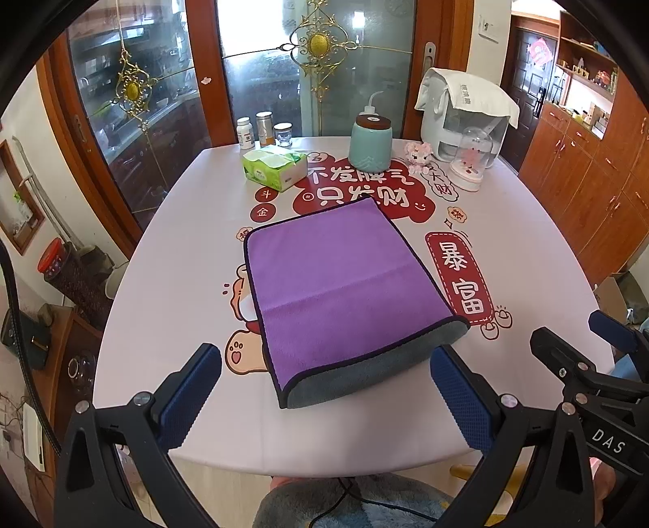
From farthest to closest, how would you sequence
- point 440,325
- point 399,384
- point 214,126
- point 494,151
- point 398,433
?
point 214,126 → point 494,151 → point 440,325 → point 399,384 → point 398,433

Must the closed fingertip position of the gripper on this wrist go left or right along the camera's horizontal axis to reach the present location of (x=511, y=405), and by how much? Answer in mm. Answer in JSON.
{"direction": "right", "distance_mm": 65}

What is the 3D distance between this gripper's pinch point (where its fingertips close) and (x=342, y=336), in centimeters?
22.5

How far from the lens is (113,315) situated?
1.196 ft

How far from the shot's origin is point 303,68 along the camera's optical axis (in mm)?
574

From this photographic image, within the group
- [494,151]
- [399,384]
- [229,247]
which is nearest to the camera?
[399,384]

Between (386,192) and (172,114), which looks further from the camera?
(172,114)

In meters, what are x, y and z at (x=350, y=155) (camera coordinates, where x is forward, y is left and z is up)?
(0.603, -0.072, 0.314)

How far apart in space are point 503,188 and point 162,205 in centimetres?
102.1

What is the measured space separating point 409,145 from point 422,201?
0.172 metres

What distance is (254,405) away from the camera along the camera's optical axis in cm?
29.2

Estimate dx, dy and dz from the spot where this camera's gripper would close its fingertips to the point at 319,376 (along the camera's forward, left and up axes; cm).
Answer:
(16.5, 0.4, -9.2)

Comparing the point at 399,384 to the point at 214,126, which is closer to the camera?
the point at 399,384

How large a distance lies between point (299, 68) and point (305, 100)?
0.396ft

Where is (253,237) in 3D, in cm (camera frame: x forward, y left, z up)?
(45.8, 13.2, 7.2)

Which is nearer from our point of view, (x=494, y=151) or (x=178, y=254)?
(x=178, y=254)

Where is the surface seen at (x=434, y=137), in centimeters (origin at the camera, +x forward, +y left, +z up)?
(61.6, -33.7, 41.7)

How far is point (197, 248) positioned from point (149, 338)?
0.204 metres

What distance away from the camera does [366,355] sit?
1.046 ft

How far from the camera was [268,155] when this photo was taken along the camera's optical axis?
0.539m

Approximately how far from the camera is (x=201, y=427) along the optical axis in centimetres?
26.8

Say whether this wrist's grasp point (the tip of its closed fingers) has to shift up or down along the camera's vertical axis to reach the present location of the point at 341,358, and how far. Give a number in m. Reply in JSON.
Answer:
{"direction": "down", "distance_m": 0.078}

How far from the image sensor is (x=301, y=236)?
0.460 metres

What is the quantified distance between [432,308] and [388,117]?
0.718m

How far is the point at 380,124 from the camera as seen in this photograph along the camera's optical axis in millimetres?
509

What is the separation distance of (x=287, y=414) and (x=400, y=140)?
863 millimetres

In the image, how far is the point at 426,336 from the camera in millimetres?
325
